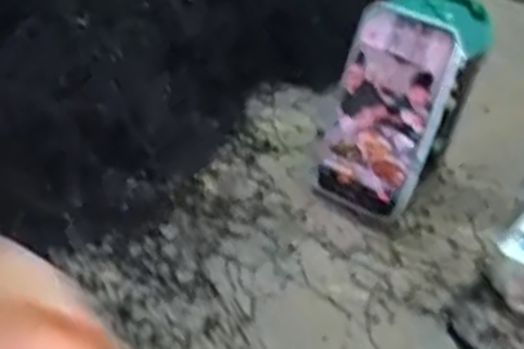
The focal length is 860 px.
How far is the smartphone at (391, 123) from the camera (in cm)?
66.9
